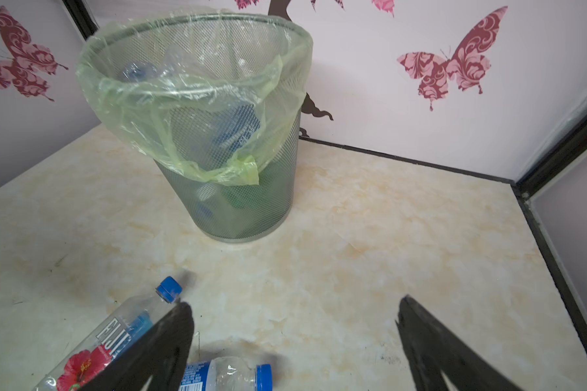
The fingertips would come level with the bottle at (224, 373) after a forward move of 8.2 cm.
Reaching the blue label at (196, 371) means the fingers travel 10.9 cm to the left, 19.9 cm down and 7.2 cm forward.
For the fingers to line up with the bottle at (224, 373), the hand should shift 8.4 cm to the left.
